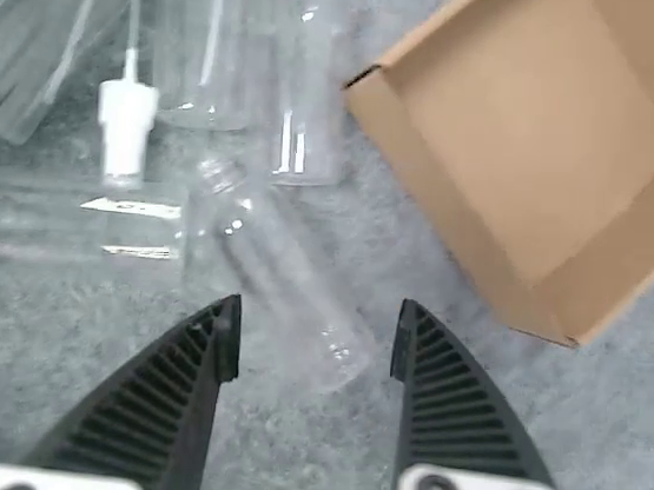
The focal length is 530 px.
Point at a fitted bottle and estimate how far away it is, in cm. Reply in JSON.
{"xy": [283, 272], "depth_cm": 26.4}
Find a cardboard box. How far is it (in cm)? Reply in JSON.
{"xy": [508, 111], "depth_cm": 29.6}
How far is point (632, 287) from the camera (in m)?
0.25
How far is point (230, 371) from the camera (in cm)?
12.5
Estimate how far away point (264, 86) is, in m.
0.27
